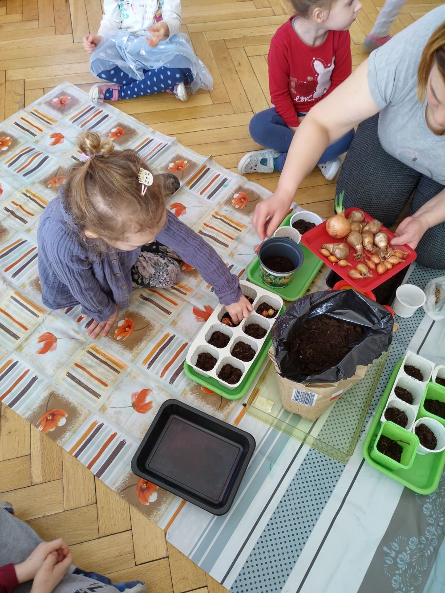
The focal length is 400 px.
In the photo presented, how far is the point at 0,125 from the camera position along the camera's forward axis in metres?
1.62

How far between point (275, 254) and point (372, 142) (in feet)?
1.53

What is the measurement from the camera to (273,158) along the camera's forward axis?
5.05 ft

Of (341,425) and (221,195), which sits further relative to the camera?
(221,195)

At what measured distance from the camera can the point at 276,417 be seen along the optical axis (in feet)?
3.63

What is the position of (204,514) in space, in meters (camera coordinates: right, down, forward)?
(-0.04, 0.54, 0.99)

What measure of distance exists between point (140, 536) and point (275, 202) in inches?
35.4

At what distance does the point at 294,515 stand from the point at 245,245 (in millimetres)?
829

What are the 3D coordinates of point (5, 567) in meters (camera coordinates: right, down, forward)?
(-0.45, 0.57, 0.84)

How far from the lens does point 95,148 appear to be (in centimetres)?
78

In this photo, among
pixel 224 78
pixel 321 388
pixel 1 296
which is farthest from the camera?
pixel 224 78

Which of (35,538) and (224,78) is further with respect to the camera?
(224,78)

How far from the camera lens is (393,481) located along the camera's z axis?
3.38 feet

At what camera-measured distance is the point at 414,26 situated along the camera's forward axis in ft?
3.05

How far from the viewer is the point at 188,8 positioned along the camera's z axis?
2.04 metres

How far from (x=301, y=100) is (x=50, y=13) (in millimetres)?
1409

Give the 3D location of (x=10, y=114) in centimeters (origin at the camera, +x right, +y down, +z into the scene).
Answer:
(-89, -76, 168)

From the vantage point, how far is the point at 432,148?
3.42ft

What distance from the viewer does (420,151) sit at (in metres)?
1.08

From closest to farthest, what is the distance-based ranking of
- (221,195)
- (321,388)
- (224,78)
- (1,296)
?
1. (321,388)
2. (1,296)
3. (221,195)
4. (224,78)

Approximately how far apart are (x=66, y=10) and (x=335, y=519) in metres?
2.45

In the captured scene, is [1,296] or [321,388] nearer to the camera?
[321,388]

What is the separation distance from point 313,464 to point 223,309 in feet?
1.58
